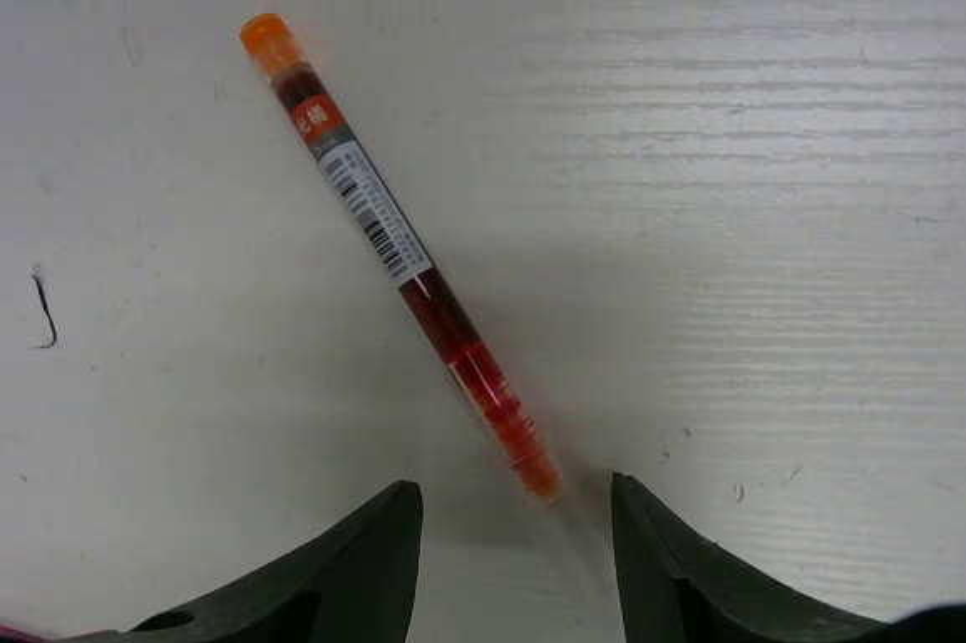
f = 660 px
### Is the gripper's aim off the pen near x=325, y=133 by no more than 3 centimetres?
Nope

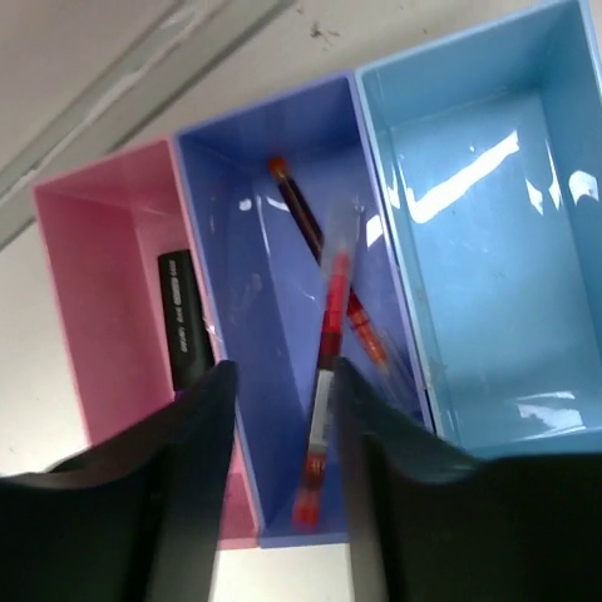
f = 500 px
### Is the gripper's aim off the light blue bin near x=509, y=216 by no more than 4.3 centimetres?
Nope

